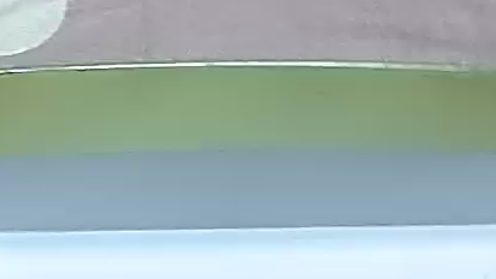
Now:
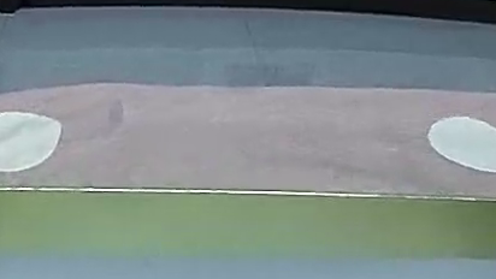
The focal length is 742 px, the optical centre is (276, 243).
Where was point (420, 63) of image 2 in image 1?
out of view
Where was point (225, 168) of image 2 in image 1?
[266, 41]
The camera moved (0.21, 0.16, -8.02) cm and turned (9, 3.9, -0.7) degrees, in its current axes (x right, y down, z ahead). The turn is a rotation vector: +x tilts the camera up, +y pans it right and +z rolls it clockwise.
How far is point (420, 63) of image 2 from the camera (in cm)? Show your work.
Match in image 1: out of view, so can't triangulate
Depth by eye ≈ 176.0 cm
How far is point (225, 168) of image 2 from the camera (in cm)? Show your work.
Match in image 1: (266, 41)
Lens distortion: too large to triangulate
Depth by eye ≈ 45.8 cm
